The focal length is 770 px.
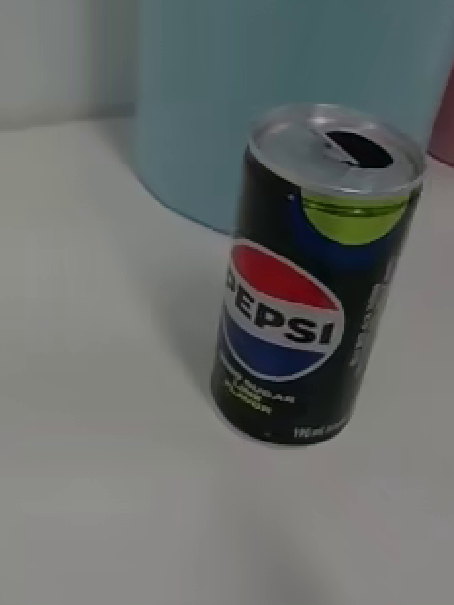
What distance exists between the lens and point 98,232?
1.155ft

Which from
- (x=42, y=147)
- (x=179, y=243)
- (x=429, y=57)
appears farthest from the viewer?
(x=42, y=147)

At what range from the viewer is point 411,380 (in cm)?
29.6

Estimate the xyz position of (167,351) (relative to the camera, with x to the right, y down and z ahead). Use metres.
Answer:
(-0.023, 0.018, 0.296)

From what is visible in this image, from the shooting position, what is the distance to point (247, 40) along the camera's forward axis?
300 millimetres

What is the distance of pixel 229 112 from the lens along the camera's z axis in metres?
0.322

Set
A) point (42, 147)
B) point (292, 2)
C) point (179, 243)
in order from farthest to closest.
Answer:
point (42, 147)
point (179, 243)
point (292, 2)

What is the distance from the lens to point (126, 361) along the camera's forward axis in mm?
289

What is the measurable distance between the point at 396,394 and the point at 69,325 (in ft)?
0.418

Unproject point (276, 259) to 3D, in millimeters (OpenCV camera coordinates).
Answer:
(14, -13, 219)

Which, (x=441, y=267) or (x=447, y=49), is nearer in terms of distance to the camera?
(x=447, y=49)

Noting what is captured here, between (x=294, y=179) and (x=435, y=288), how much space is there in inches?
6.40

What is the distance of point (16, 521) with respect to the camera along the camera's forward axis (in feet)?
0.762

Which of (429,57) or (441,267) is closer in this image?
(429,57)

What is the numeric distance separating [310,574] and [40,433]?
9.7 cm

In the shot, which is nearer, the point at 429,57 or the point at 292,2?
the point at 292,2

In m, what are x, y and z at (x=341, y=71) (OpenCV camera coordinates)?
(0.046, -0.094, 0.304)

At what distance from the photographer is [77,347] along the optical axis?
292 millimetres

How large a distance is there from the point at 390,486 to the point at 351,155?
10.9 centimetres

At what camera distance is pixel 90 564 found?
0.224 meters

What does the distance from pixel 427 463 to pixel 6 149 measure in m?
0.263

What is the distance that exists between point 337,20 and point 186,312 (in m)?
0.130

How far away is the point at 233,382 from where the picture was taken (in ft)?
0.847
